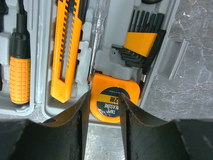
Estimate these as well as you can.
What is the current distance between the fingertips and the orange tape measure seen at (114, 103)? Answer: 1.7 cm
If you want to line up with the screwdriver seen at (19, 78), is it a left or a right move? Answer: Left
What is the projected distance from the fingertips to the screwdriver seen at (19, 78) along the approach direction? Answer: 0.9 cm
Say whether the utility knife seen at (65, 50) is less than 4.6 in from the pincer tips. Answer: Yes
